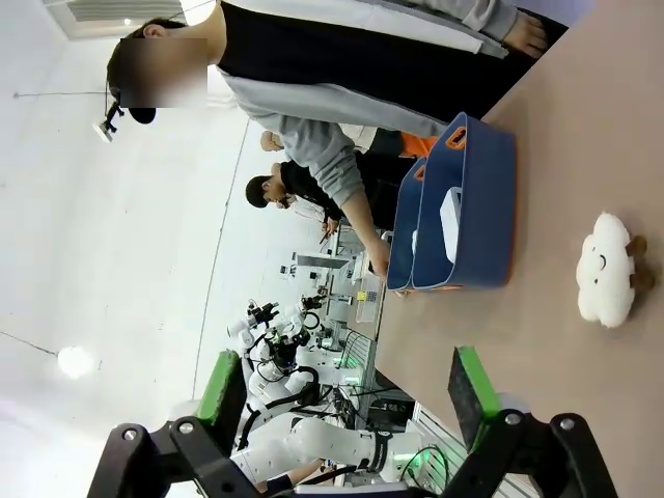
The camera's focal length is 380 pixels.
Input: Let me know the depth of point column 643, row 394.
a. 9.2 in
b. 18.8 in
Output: a
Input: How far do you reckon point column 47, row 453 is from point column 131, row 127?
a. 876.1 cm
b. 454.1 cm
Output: b
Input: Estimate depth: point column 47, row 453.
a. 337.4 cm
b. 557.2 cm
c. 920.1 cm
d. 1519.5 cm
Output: a
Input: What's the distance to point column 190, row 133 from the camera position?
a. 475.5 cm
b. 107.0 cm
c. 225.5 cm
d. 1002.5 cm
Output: a
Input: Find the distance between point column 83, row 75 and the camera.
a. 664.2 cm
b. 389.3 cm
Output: b
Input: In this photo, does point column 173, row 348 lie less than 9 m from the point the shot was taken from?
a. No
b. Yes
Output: b
